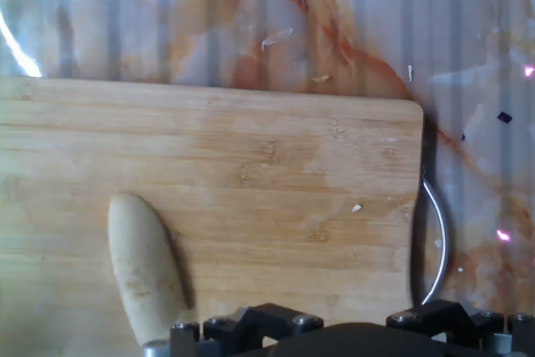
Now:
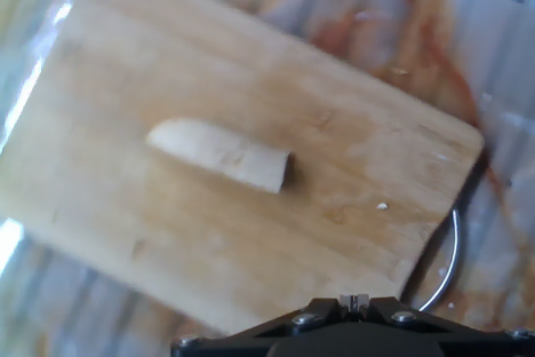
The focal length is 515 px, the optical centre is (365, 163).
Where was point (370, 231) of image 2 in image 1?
[357, 234]
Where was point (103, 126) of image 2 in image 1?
[69, 245]
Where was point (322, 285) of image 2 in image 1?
[334, 304]
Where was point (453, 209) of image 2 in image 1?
[422, 183]
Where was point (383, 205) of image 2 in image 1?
[357, 206]
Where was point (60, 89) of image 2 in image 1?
[15, 229]
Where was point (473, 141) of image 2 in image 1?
[414, 113]
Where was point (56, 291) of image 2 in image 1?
out of view
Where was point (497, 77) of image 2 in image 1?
[411, 46]
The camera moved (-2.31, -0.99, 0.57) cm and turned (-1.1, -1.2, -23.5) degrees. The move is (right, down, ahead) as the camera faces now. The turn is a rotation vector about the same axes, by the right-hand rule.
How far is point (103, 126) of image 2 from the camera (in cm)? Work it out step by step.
Match in image 1: (69, 245)
Lens distortion: small
Corrected for the turn = (69, 245) rotated by (1.1, 1.2, 23.5) degrees = (77, 113)
Disparity in x = 77 - 103 = -26 px
Pixels from centre = 77 - 365 = -288 px
Depth = (focal length * move right - pixels from centre * move ahead) / disparity = (515 * (-2.31) - (-288) * 0.57) / (-26) = (-1189.65 - (-164.16)) / (-26) = -1025.49 / (-26) = 39.4 cm
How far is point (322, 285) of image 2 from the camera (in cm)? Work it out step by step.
Match in image 1: (334, 304)
Lens distortion: small
Corrected for the turn = (334, 304) rotated by (1.1, 1.2, 23.5) degrees = (293, 272)
Disparity in x = 293 - 322 = -29 px
Pixels from centre = 293 - 365 = -72 px
Depth = (focal length * move right - pixels from centre * move ahead) / disparity = (515 * (-2.31) - (-72) * 0.57) / (-29) = (-1189.65 - (-41.04)) / (-29) = -1148.61 / (-29) = 39.6 cm
